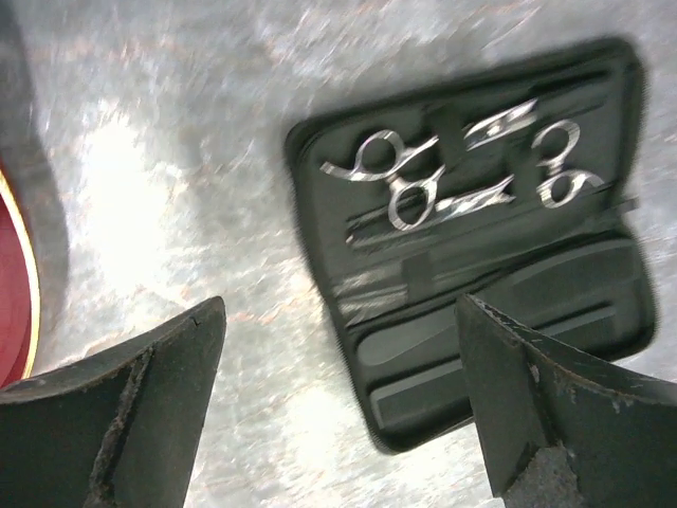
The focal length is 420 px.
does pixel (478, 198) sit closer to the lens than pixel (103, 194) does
No

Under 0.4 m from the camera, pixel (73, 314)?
Yes

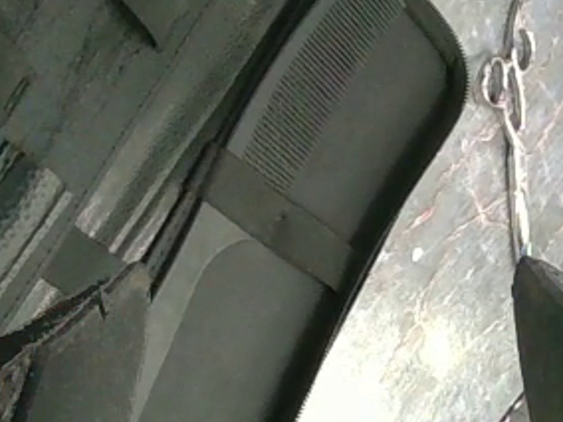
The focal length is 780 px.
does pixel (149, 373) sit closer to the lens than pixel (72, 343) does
No

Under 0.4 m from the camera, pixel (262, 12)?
Yes

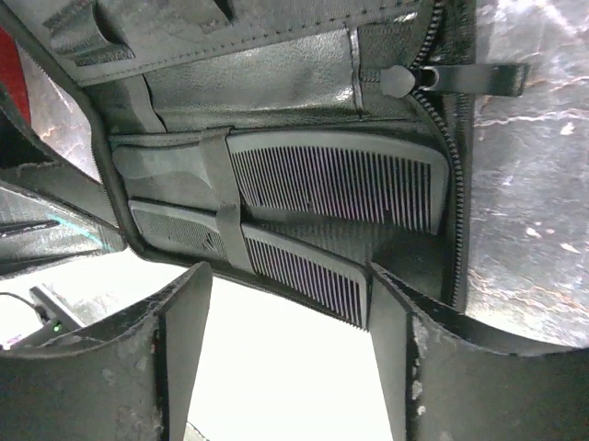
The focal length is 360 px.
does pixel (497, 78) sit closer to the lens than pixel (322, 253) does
Yes

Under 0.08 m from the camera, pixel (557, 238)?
No

